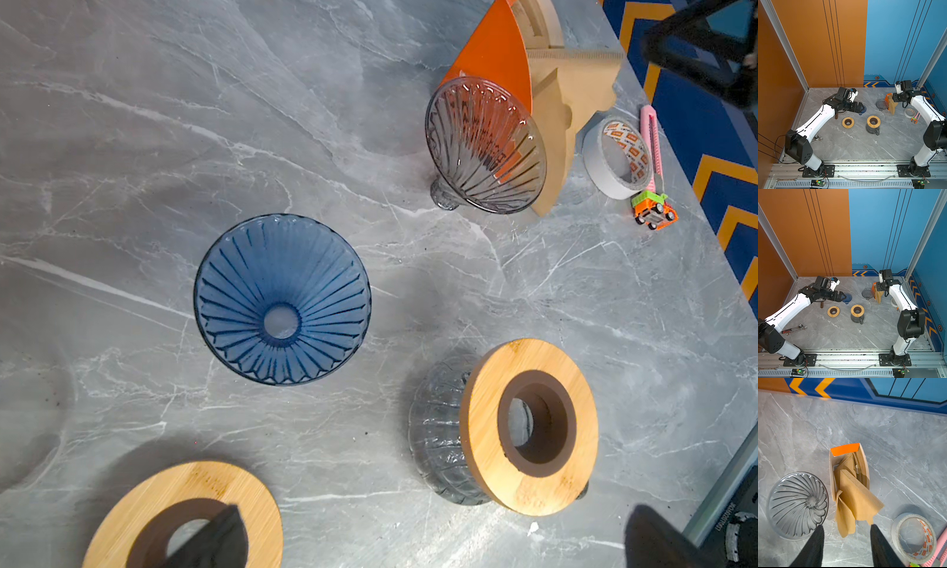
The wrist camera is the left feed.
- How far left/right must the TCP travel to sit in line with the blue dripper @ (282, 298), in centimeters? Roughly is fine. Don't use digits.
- eleven centimetres left
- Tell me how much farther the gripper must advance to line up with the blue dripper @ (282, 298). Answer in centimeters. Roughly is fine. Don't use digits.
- twenty centimetres
